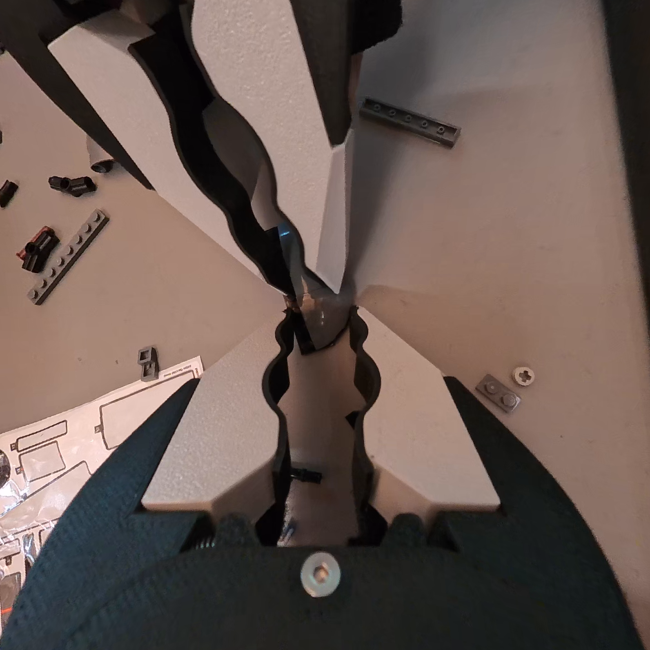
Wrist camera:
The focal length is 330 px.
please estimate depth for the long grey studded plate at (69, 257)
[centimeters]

18.4

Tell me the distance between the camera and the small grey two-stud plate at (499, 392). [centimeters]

13.6

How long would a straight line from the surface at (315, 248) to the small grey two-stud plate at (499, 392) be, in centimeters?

9.6

